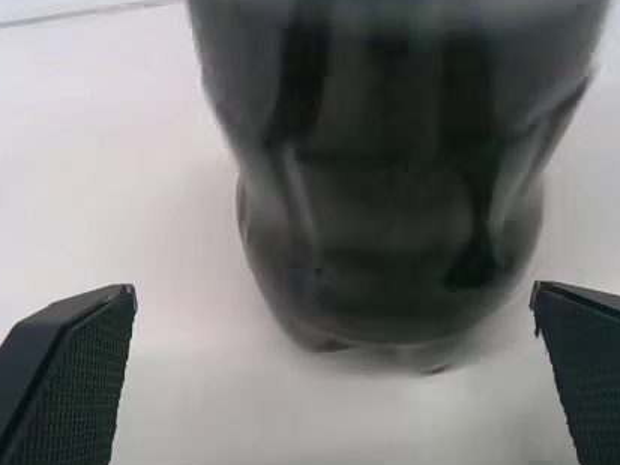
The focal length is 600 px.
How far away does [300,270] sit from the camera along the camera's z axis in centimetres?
10.3

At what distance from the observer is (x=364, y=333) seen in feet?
0.372

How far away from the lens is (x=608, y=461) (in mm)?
79

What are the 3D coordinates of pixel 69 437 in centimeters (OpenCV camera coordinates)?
(-3.0, 2.5, 7.0)

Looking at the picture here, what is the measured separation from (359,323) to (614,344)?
0.045m

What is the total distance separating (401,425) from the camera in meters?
0.119

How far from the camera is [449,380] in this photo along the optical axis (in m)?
0.125

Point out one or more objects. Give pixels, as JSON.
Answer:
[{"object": "bottle", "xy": [394, 140]}]

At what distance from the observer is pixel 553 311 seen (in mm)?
97

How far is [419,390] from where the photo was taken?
4.92 inches

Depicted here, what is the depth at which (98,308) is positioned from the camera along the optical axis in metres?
0.087

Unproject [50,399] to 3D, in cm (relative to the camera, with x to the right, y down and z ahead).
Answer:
(-3.0, 1.9, 6.6)
